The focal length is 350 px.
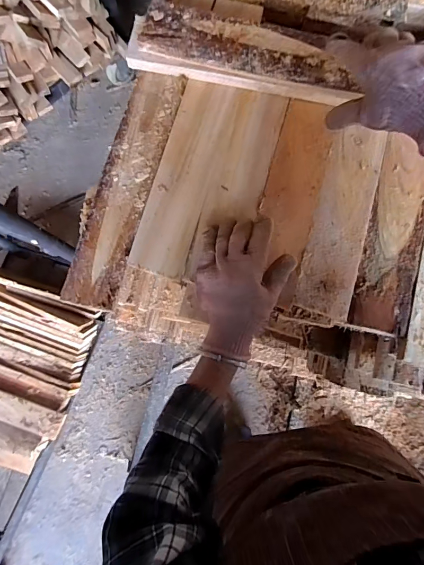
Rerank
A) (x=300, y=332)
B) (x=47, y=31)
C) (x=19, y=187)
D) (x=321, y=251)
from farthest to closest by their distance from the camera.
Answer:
1. (x=19, y=187)
2. (x=47, y=31)
3. (x=300, y=332)
4. (x=321, y=251)

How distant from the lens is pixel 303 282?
446 mm

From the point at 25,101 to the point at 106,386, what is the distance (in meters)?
0.97

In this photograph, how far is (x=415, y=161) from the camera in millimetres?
473

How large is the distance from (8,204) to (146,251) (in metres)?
1.14

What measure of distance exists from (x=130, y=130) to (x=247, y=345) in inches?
13.23

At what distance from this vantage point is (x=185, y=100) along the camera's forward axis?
0.50m

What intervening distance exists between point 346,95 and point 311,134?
0.06m

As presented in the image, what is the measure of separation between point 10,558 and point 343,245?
1.42m

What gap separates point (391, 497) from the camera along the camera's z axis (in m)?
0.27

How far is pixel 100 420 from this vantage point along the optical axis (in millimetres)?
1208

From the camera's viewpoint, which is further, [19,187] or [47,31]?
[19,187]

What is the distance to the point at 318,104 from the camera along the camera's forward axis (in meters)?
0.49

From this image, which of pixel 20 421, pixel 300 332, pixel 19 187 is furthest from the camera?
pixel 19 187

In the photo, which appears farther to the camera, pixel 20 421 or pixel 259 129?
pixel 20 421

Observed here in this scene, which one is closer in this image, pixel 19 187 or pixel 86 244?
pixel 86 244

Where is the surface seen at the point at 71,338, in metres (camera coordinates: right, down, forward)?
(-0.410, 0.165, 1.023)

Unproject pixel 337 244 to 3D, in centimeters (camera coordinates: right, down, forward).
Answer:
(16.4, -5.0, 45.7)

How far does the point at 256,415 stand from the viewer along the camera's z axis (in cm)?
120.9

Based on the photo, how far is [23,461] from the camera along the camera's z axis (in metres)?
0.97

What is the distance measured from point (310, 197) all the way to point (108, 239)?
27.5 centimetres

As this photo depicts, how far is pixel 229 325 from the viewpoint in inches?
15.35

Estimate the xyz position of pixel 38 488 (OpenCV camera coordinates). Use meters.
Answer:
(-0.569, 0.677, 1.147)
